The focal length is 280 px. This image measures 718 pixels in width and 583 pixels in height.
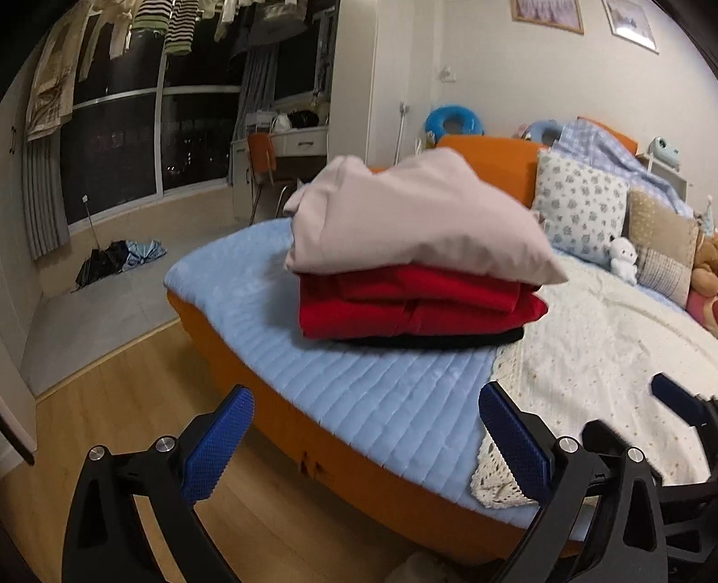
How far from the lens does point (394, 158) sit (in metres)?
1.503

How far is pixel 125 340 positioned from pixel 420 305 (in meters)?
1.270

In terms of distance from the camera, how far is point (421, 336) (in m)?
0.319

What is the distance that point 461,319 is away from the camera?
28.1 centimetres

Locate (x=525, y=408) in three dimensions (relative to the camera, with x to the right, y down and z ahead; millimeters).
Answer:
(170, 118, 232)

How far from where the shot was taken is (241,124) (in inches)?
81.23

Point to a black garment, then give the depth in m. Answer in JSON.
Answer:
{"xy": [434, 340], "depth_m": 0.322}

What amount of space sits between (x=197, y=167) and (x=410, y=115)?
1811 mm

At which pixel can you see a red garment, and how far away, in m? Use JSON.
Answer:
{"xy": [416, 308], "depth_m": 0.275}

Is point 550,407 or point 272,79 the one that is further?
point 272,79

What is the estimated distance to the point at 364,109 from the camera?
3.951ft

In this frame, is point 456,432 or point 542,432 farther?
point 456,432

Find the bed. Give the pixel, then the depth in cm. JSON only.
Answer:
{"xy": [407, 491], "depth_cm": 20.5}

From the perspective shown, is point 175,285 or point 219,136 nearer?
point 175,285

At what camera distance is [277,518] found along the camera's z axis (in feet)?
1.446

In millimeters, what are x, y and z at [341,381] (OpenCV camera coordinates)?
(-18, 90, 271)

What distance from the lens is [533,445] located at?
2.57 inches

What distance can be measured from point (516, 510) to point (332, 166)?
1.392 feet

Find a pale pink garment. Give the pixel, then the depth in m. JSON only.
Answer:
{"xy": [421, 221], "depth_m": 0.244}

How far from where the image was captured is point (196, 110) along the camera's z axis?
5.673ft

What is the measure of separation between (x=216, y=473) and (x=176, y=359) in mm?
1028
